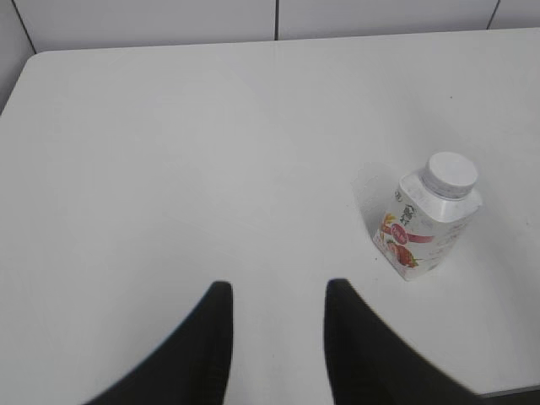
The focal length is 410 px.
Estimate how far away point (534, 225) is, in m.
0.414
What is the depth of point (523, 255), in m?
0.392
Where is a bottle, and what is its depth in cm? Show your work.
Location: (423, 223)
Opposite edges: (395, 189), (459, 235)
Span in pixels = √((459 - 395)² + (235 - 189)²) = 79 px
Actual span ≈ 6.0 cm
Depth = focal length × actual span / span in pixels = 410 × 6.0 / 79 = 31.1 cm
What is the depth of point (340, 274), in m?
0.384
